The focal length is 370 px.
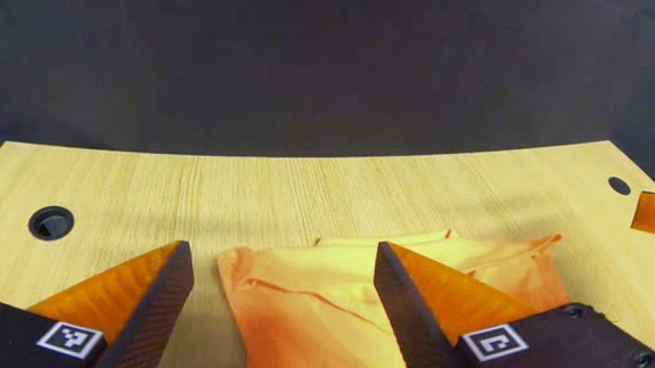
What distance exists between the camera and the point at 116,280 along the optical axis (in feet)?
0.375

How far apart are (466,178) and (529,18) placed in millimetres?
248

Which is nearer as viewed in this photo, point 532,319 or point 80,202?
point 532,319

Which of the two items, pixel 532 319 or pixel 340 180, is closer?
pixel 532 319

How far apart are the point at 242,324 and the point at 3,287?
23.8cm

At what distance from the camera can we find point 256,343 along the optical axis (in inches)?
10.82

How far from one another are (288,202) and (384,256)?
26.1cm

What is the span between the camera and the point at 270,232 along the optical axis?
1.225 ft

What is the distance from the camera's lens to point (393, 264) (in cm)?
14.9

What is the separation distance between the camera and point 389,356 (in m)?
0.275

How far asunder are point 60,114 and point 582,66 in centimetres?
70.7

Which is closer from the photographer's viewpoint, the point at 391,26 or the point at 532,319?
the point at 532,319

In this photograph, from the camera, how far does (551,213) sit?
0.435 meters

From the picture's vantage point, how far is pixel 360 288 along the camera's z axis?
1.058 feet

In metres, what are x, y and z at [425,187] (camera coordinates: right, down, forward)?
(0.125, 0.009, 0.457)

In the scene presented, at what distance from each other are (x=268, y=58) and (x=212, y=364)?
32.8 centimetres

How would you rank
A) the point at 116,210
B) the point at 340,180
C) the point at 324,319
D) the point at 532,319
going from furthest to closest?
the point at 340,180 → the point at 116,210 → the point at 324,319 → the point at 532,319

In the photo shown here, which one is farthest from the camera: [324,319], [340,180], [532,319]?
[340,180]

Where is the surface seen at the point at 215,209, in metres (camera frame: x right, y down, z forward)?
(-0.119, 0.034, 0.385)

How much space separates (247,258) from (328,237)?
87 millimetres

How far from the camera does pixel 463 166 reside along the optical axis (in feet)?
1.627

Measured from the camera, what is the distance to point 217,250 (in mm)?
345

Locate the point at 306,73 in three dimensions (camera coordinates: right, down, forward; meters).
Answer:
(-0.020, -0.131, 0.364)
